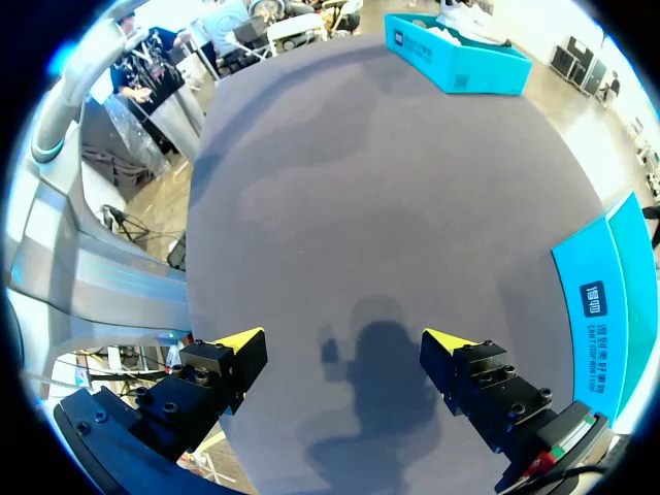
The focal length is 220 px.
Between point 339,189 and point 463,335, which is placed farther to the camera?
point 339,189

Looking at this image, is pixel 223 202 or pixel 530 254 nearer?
pixel 530 254

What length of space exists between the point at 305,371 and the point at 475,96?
680 mm

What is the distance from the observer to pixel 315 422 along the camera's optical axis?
0.786 ft

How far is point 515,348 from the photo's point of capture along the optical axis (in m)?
0.223

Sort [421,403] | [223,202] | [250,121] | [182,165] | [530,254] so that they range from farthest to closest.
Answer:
1. [182,165]
2. [250,121]
3. [223,202]
4. [530,254]
5. [421,403]

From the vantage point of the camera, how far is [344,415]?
23.8 centimetres

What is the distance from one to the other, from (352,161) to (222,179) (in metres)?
0.274

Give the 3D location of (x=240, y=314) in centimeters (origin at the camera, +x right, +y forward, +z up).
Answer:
(-16.1, 30.0, -9.4)

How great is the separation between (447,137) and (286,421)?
21.75 inches

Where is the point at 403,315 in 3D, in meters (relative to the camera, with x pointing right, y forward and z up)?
(0.077, 0.267, -0.080)

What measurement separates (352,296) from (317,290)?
0.049 metres

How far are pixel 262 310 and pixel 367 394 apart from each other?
19.1 cm

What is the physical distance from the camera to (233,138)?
42.2cm

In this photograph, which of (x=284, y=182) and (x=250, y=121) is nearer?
(x=284, y=182)

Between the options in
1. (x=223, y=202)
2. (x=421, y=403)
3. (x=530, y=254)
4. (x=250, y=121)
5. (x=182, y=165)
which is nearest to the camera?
(x=421, y=403)

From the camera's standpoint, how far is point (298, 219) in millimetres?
328

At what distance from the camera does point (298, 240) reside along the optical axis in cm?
31.8

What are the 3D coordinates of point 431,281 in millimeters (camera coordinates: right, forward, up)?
(116, 273, -37)

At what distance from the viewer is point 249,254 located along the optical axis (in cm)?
32.6

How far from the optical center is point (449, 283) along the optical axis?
0.880 feet

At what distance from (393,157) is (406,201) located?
9.0 cm

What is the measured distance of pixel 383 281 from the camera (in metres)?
0.284
